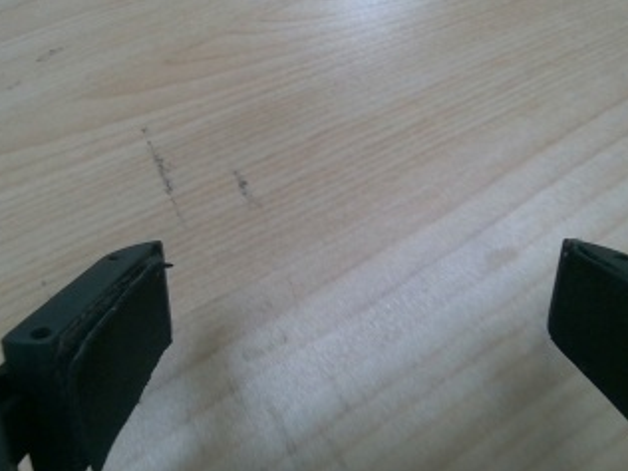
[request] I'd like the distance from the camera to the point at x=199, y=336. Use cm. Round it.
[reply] 12 centimetres
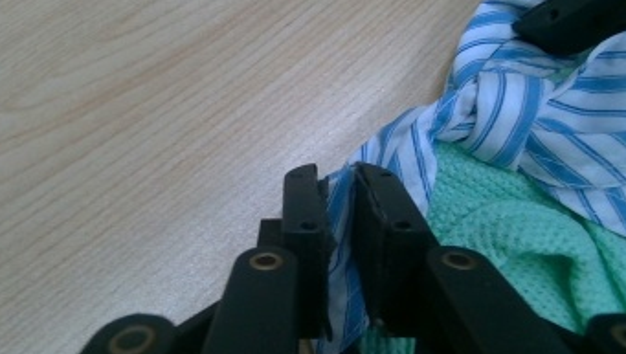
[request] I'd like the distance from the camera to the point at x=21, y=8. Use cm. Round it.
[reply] 12 centimetres
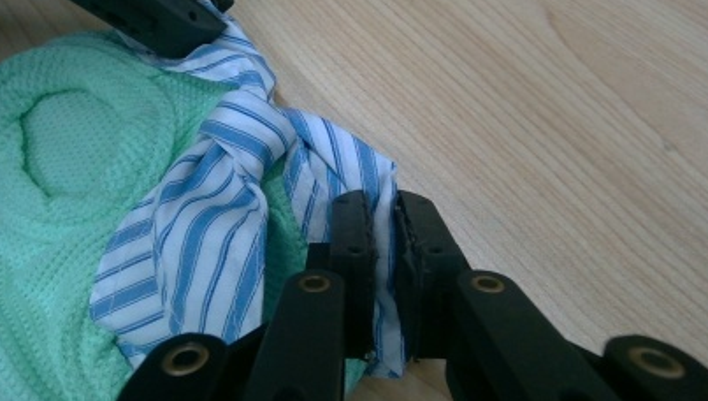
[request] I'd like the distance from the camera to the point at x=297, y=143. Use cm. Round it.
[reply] 10 centimetres
